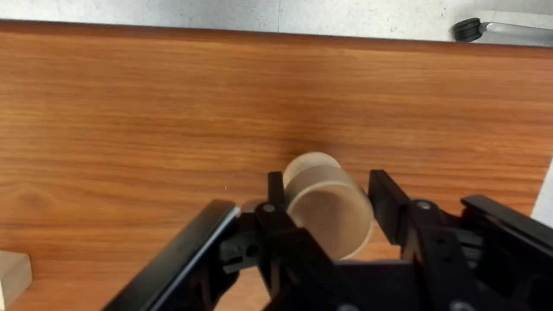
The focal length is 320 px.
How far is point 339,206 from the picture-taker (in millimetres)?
173

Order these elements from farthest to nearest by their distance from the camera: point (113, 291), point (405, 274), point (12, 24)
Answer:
point (113, 291), point (12, 24), point (405, 274)

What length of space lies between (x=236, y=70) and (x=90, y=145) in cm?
11.7

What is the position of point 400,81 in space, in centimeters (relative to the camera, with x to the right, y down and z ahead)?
(8.2, -5.0, 21.1)

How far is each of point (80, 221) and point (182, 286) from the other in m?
0.206

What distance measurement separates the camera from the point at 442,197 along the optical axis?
24.2 cm

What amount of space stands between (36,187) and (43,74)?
0.279 ft

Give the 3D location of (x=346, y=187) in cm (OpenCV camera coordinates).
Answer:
(3.6, 1.6, 16.4)

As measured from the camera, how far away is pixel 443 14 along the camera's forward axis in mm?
924

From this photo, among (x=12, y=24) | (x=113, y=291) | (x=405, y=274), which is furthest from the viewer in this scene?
(x=113, y=291)

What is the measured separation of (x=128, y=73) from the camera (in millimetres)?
208

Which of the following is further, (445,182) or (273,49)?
(445,182)

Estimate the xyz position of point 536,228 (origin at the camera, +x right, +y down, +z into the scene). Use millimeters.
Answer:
(89, 25, 109)

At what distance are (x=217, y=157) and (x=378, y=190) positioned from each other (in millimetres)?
119

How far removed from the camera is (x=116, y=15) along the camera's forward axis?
0.932m

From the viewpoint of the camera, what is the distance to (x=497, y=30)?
2.786ft

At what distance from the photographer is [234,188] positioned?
0.778 ft

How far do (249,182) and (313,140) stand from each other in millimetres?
57

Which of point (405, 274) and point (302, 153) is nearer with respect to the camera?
point (405, 274)

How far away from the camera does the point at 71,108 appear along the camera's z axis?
8.47 inches

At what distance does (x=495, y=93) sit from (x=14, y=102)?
32.4 centimetres

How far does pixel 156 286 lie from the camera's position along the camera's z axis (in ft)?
0.276

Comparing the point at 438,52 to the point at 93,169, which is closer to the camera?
the point at 438,52
